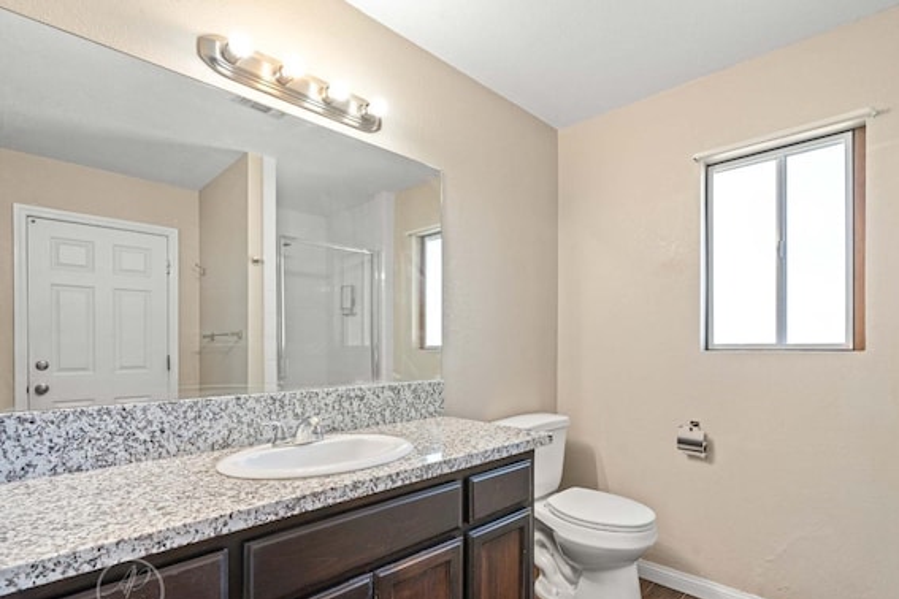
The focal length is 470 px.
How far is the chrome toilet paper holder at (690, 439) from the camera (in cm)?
216.6
